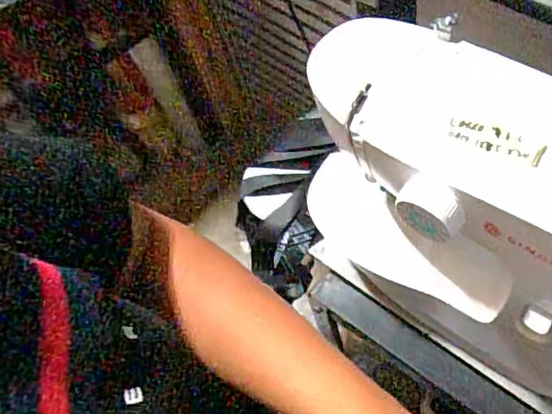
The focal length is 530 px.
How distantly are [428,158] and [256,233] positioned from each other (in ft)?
1.143

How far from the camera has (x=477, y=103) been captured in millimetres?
341

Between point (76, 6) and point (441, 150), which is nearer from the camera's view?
point (441, 150)

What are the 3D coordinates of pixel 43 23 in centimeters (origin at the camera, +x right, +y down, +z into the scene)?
(-46.4, -38.8, 124.8)

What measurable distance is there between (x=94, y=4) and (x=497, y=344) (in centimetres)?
120.4

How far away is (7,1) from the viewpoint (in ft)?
4.007

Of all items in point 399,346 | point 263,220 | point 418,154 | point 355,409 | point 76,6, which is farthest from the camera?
point 76,6

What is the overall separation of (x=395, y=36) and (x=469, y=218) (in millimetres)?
159

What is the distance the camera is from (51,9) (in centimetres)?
124.2

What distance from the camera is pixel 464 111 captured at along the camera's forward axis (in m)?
0.339

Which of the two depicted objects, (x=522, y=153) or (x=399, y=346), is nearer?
(x=522, y=153)

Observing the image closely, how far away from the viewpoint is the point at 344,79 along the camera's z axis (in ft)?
1.279

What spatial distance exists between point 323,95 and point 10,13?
3.475 ft

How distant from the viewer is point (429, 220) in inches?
13.52

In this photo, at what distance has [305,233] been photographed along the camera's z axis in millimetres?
618

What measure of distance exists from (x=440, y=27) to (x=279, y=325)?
24.7cm

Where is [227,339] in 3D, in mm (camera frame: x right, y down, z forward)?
(-25, 81, 351)

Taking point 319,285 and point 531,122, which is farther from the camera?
point 319,285

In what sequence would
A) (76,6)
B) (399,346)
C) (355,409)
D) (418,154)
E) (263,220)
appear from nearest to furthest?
(355,409) < (418,154) < (399,346) < (263,220) < (76,6)

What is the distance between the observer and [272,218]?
25.71 inches

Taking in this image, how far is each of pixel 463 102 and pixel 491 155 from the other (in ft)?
0.144

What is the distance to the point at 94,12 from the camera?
1.346 meters

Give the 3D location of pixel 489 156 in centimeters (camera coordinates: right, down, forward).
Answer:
(14.0, -3.3, 32.6)
